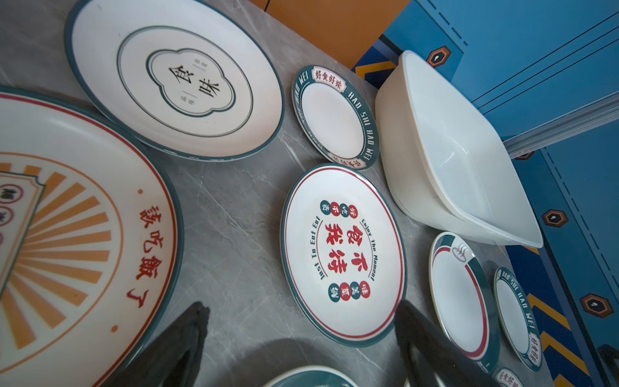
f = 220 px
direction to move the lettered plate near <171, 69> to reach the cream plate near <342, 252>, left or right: right
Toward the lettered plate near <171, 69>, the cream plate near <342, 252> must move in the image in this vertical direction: up.
